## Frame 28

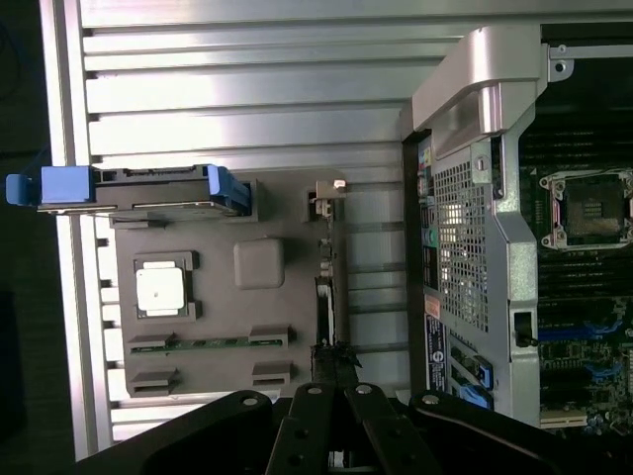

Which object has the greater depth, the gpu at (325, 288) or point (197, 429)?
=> the gpu at (325, 288)
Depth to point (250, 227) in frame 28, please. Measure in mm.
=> 371 millimetres
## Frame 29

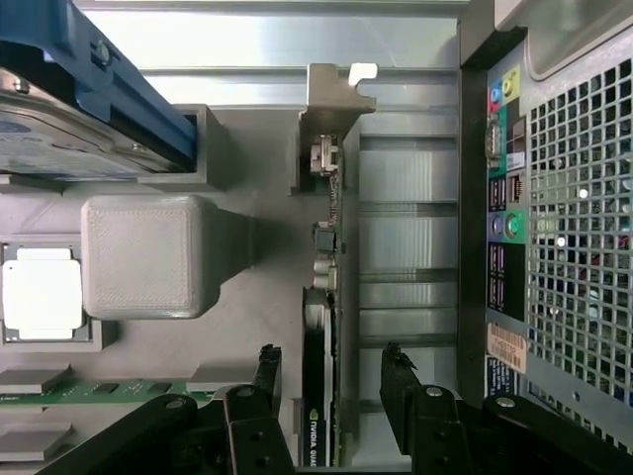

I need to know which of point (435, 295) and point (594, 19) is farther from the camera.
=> point (435, 295)
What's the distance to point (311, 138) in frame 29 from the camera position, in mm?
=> 153 millimetres
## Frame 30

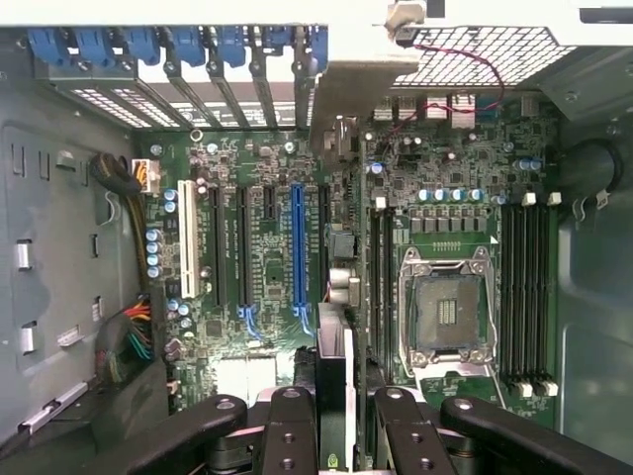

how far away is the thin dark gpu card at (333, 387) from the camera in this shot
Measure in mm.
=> 115 millimetres
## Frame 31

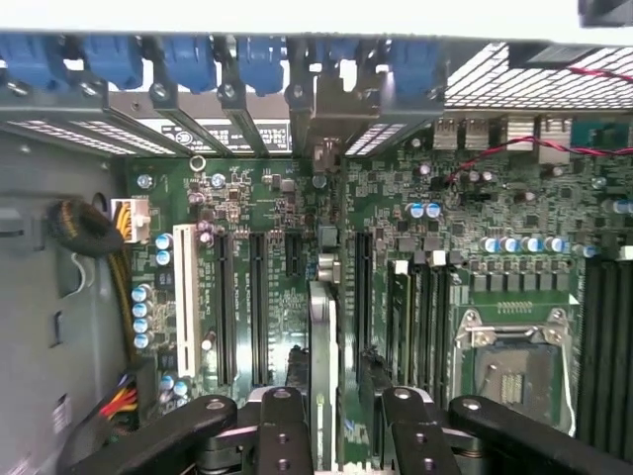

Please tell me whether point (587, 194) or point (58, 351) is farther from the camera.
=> point (587, 194)
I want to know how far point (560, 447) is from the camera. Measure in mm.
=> 81 millimetres
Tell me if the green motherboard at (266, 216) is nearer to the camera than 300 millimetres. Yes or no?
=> yes
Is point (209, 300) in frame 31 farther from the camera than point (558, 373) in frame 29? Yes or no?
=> yes
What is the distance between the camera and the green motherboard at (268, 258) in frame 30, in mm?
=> 299 millimetres
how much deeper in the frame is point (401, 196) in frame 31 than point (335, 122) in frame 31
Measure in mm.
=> 104 millimetres
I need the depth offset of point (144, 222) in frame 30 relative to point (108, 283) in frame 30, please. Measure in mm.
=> 40 millimetres
